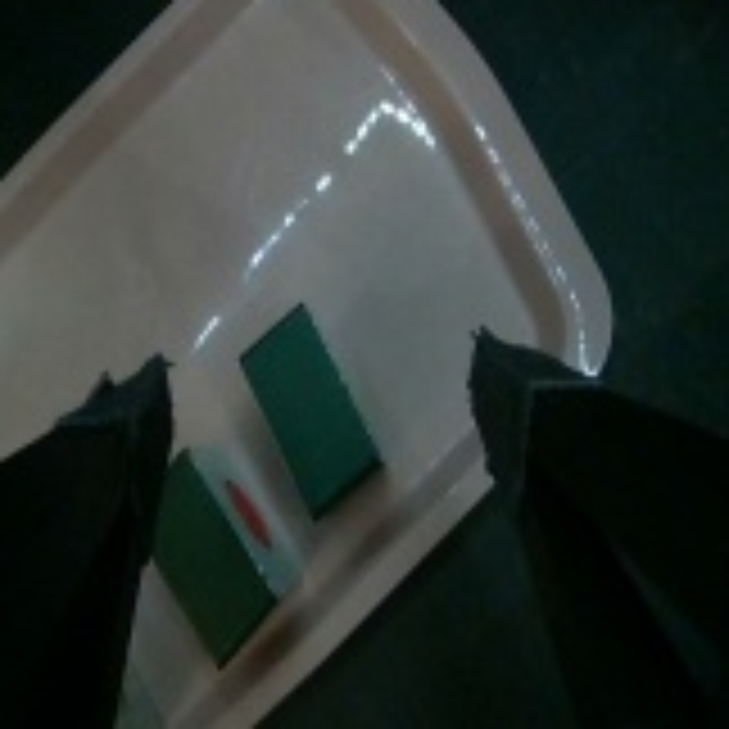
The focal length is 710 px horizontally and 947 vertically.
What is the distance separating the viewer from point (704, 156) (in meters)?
0.23

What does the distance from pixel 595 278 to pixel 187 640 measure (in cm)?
15.8

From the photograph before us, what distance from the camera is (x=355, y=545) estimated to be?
0.23 meters

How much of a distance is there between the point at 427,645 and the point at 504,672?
23 millimetres

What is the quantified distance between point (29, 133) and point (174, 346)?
0.10m

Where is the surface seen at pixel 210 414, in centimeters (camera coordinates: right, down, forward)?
(-5.4, 1.3, 24.4)

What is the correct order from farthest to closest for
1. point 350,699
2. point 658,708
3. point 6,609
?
point 350,699 > point 658,708 > point 6,609

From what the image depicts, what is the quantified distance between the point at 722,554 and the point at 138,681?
0.652 ft

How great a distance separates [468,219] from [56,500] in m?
0.18

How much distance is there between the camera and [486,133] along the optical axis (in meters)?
0.24

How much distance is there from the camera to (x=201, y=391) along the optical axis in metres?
0.25

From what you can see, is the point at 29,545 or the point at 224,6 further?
the point at 224,6

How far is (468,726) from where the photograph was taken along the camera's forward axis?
219mm

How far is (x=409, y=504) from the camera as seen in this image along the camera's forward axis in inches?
9.01

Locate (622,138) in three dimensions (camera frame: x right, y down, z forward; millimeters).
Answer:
(84, -56, 239)

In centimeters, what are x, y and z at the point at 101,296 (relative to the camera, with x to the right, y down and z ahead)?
(-9.8, -1.9, 25.7)

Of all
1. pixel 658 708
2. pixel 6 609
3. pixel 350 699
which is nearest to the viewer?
pixel 6 609

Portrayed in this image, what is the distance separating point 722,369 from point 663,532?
0.15 m

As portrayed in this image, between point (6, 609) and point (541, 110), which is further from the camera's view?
point (541, 110)

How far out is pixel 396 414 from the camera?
23.6cm

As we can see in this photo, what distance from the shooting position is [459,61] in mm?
246

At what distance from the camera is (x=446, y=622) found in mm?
224

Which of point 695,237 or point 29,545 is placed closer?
point 29,545
